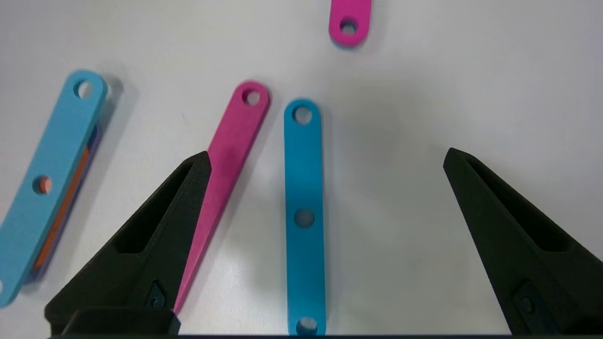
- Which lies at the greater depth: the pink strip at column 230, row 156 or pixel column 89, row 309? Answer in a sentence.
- For the pink strip at column 230, row 156 versus pixel column 89, row 309, the deeper object is the pink strip at column 230, row 156.
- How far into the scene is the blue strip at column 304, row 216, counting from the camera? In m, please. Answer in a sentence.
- The depth of the blue strip at column 304, row 216 is 0.150 m.
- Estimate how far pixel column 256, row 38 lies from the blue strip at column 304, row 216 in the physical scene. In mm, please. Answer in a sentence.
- The blue strip at column 304, row 216 and pixel column 256, row 38 are 98 mm apart.
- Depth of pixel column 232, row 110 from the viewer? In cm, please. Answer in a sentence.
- Measured from the camera, pixel column 232, row 110 is 15.2 cm away.
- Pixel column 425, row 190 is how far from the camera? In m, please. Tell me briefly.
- Pixel column 425, row 190 sits 0.153 m from the camera.
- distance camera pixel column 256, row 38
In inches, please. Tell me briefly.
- The depth of pixel column 256, row 38 is 6.5 in.
